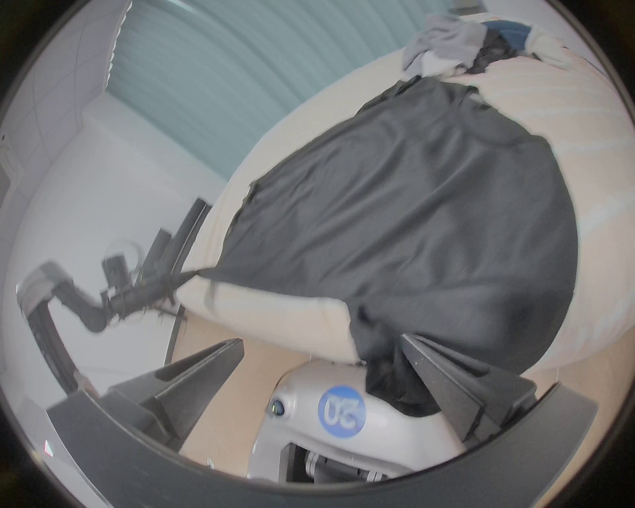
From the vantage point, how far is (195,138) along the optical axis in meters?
1.631

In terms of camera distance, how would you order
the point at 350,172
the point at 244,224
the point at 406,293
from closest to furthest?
the point at 406,293
the point at 350,172
the point at 244,224

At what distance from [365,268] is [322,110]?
0.639 m

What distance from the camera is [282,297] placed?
196 mm

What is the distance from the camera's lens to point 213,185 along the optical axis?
7.167 ft

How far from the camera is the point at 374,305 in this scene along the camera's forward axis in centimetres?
12.7

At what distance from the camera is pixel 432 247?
0.377 feet

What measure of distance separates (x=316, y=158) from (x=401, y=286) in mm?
294

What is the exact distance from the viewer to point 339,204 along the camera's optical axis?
0.204 metres

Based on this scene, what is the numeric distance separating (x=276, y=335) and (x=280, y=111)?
1.905 metres

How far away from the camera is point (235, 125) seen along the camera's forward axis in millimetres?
1507

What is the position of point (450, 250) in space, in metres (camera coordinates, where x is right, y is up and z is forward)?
(0.097, 0.003, 0.105)

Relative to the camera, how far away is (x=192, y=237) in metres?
1.945

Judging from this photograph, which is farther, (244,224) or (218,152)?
(218,152)

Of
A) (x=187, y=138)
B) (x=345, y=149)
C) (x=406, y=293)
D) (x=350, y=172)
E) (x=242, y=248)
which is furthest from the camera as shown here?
(x=187, y=138)

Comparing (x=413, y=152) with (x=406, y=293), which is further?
(x=413, y=152)

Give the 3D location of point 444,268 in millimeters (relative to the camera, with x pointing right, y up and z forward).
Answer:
(89, -10, 103)

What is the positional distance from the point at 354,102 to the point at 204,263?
0.673 m

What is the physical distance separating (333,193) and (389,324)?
175 mm

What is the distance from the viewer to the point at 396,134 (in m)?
0.196

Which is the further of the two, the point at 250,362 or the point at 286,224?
the point at 250,362

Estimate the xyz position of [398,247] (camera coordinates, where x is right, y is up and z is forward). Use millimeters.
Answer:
(67, 6, 134)

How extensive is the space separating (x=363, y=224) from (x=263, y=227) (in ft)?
0.666
